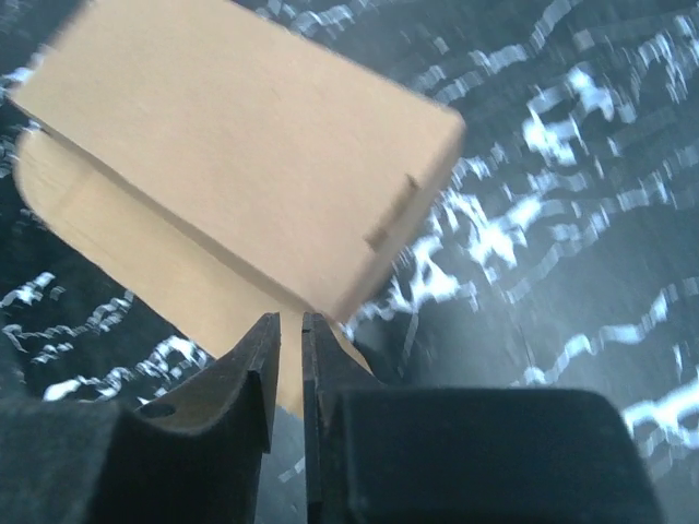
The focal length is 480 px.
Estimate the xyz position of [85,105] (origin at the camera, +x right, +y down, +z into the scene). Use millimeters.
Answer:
(-123, -73, 210)

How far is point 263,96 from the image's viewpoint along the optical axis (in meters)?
0.196

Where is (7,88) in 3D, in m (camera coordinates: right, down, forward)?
(-0.220, -0.112, 0.287)

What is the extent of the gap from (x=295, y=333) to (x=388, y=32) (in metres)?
0.159

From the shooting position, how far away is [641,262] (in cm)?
21.3

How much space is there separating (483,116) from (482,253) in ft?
0.215

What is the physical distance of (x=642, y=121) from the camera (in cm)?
21.7

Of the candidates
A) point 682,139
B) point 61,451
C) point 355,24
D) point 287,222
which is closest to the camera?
point 61,451

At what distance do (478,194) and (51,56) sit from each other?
0.213 meters

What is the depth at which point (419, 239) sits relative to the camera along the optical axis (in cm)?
23.1

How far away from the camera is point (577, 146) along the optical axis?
221 mm

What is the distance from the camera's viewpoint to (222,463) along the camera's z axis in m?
0.060

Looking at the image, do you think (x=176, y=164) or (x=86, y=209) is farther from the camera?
(x=86, y=209)

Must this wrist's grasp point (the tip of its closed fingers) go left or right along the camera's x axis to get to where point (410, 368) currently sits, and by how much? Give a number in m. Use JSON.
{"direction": "right", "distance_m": 0.048}

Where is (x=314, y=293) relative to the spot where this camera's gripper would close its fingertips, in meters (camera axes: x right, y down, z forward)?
(0.005, -0.007, 0.035)

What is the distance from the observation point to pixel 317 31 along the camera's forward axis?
24.9cm

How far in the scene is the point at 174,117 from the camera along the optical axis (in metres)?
0.202

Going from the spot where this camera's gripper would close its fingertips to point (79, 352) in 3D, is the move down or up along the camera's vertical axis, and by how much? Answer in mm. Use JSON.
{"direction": "down", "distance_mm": 33}

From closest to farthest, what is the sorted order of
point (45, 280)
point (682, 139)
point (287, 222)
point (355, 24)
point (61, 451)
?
point (61, 451) < point (287, 222) < point (682, 139) < point (355, 24) < point (45, 280)

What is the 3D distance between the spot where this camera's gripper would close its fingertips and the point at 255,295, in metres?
0.098

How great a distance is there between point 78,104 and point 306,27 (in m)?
0.122

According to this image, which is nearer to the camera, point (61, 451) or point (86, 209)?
point (61, 451)

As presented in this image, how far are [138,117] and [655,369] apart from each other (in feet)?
0.818

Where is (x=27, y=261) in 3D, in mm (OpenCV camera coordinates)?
(-196, 0, 273)

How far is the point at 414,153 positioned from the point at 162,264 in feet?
0.497

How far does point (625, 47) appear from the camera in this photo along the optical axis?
0.221 metres
